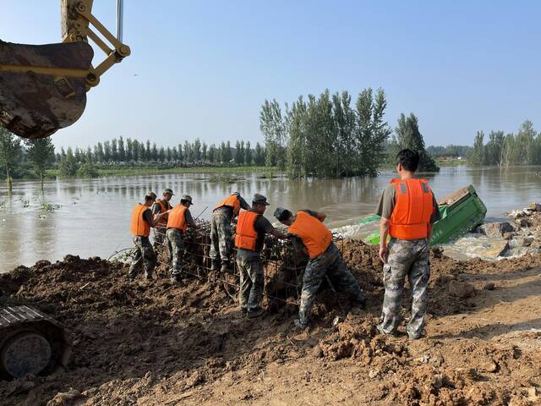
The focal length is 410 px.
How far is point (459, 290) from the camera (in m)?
5.81
